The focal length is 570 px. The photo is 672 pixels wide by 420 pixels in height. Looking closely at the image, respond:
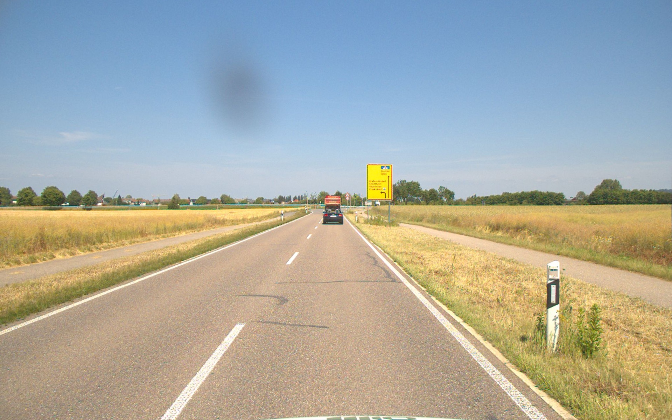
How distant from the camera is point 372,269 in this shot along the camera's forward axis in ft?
46.2

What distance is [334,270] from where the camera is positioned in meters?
13.7

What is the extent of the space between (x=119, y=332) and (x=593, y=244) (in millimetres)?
19136

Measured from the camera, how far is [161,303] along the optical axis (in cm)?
913

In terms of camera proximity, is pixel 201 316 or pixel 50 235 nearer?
pixel 201 316

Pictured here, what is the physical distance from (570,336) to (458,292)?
4.01m

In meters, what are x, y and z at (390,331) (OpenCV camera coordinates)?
(0.61, 1.48, 7.05)

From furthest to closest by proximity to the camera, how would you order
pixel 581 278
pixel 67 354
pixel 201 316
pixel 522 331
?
pixel 581 278 → pixel 201 316 → pixel 522 331 → pixel 67 354

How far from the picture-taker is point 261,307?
867 cm

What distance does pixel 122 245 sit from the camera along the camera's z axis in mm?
26948

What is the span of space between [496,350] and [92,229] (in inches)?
970

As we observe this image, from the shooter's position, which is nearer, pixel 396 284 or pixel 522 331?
pixel 522 331

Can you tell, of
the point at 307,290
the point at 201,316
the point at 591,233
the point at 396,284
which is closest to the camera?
the point at 201,316

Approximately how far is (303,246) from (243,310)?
1328cm

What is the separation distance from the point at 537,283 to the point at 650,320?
13.1 feet

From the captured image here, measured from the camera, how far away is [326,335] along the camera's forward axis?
6.90 m

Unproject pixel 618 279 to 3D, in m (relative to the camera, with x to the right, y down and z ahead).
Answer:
(6.71, 1.69, 13.70)

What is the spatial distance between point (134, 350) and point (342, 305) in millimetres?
3580

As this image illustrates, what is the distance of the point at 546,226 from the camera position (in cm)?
2876

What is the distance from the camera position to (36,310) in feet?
27.9

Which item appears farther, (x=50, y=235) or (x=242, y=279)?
(x=50, y=235)

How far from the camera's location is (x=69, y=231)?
81.8 feet

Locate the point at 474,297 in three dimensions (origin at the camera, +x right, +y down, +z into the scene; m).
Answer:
(2.19, 1.43, 9.32)
